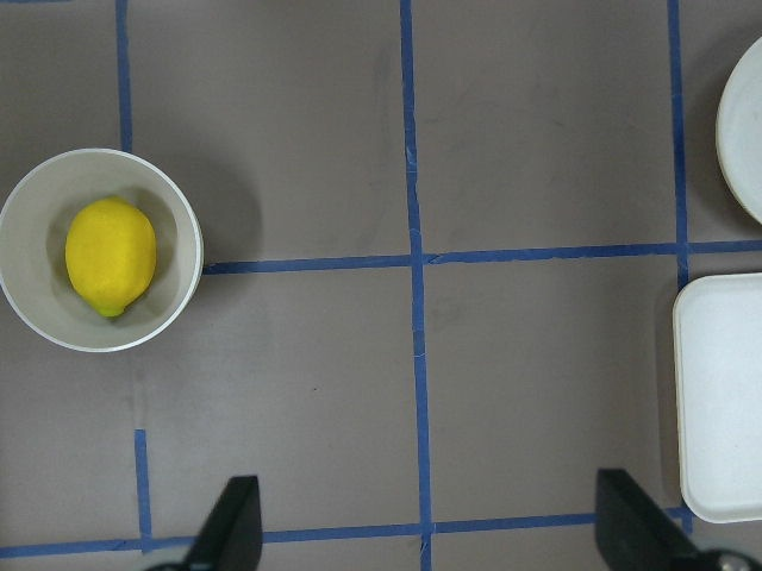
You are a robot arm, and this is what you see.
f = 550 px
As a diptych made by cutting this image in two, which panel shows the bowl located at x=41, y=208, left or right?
Left.
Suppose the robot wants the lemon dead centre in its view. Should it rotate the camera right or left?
Left.
